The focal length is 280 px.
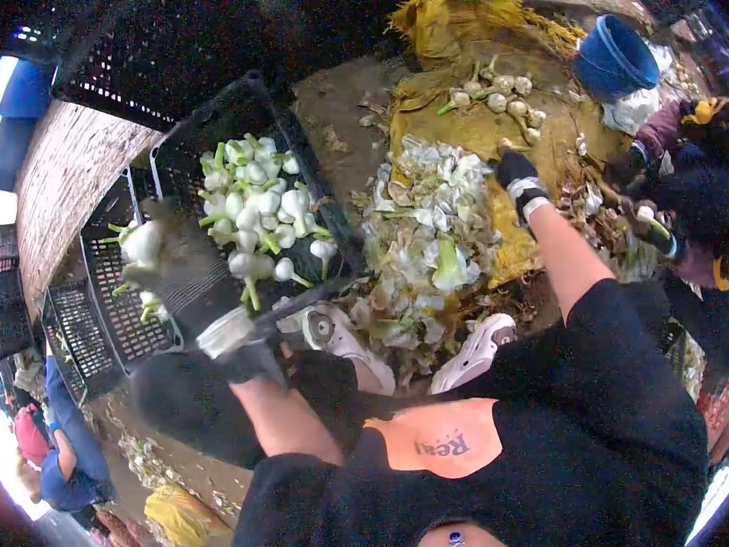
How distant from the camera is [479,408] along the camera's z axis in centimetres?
24.2

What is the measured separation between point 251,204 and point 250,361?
355 mm

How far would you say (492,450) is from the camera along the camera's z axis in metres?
0.191

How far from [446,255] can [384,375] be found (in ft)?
0.966

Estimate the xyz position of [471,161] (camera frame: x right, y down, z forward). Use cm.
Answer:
(24.7, -25.7, 57.5)

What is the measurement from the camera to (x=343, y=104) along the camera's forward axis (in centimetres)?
61.0

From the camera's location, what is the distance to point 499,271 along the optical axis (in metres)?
0.618

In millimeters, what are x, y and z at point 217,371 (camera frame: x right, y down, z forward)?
(-156, 104, 256)

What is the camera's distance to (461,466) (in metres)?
0.195

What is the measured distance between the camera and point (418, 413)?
10.82 inches

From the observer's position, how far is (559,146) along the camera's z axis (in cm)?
56.8

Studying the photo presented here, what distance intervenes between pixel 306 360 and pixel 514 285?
0.522 m

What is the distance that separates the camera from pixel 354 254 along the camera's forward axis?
60.8cm

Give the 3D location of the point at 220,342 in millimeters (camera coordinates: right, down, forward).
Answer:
(-146, 71, 252)

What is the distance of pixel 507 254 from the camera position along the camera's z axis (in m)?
0.616
